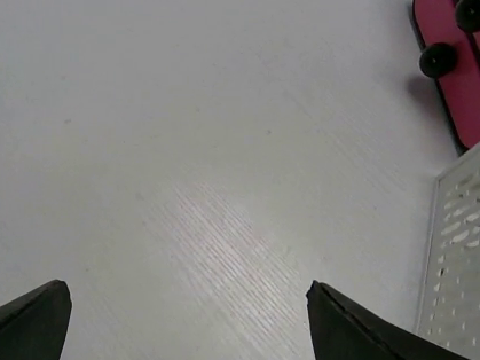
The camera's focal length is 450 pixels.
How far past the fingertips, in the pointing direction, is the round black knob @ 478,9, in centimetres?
27.6 centimetres from the fingertips.
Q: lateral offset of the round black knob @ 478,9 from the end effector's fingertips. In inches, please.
That's 8.4 inches to the right.
